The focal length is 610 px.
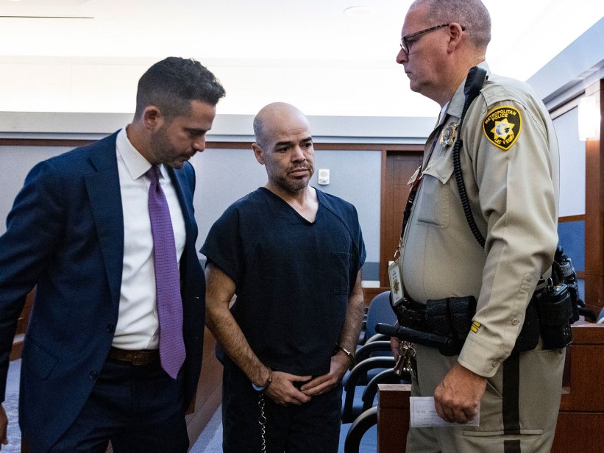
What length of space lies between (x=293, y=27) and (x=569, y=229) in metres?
3.37

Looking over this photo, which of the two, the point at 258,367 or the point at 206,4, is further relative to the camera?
the point at 206,4

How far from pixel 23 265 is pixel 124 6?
5.15 meters

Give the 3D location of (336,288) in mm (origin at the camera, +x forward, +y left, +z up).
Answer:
(1842, -105, -189)

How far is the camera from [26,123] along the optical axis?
6966 millimetres

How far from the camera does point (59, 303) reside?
139 centimetres

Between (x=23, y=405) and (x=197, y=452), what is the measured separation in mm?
2118

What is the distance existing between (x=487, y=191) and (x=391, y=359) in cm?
167

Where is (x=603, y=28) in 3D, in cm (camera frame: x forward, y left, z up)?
(425, -210, 138)

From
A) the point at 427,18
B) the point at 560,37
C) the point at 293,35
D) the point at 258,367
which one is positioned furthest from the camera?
the point at 293,35

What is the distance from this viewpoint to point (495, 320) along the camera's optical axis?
3.72ft

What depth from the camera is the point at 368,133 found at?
6.86 meters

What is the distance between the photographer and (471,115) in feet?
4.18

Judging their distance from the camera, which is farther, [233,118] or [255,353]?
[233,118]

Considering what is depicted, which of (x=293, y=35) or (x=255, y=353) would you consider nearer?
(x=255, y=353)

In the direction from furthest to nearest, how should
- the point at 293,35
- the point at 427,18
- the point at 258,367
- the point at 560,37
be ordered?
the point at 293,35 > the point at 560,37 > the point at 258,367 > the point at 427,18

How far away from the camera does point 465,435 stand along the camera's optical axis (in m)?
1.22

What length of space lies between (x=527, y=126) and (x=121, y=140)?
3.16 ft

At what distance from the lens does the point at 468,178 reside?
50.0 inches

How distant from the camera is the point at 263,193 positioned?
1.87 meters

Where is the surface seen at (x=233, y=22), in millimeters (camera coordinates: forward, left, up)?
(6205, 699, 2085)

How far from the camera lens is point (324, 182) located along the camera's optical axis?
7018 millimetres

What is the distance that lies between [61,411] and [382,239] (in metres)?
5.94
